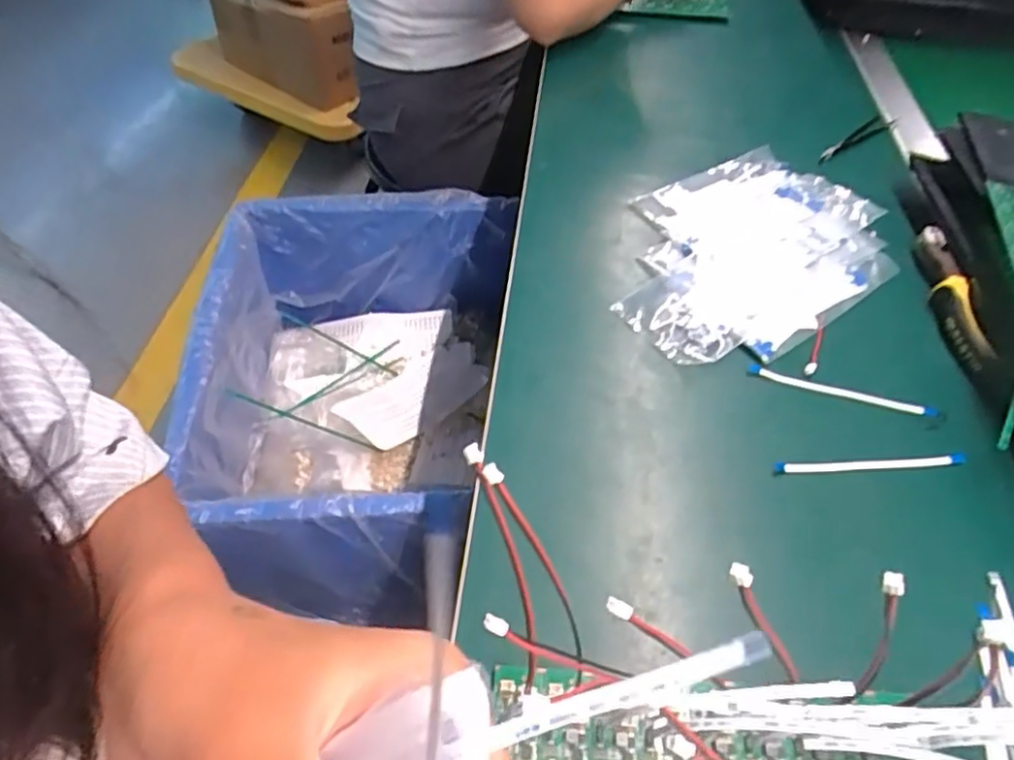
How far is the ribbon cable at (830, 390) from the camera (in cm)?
42.6
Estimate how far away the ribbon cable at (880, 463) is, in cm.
39.4
